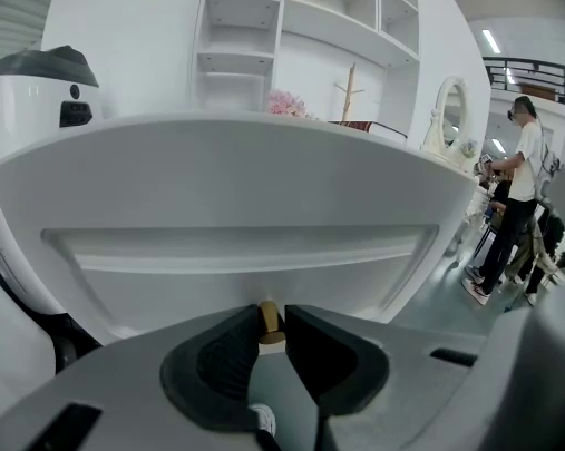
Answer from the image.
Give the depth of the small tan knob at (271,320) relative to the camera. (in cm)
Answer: 9.5 cm or so.
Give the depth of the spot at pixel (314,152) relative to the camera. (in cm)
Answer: 7.1 cm or so.
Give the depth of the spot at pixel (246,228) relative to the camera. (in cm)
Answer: 8.2 cm or so.
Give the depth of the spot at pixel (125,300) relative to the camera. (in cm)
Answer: 8.1 cm or so.
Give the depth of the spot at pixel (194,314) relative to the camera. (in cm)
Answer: 9.7 cm or so.
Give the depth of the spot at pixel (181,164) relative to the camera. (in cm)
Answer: 5.9 cm or so.
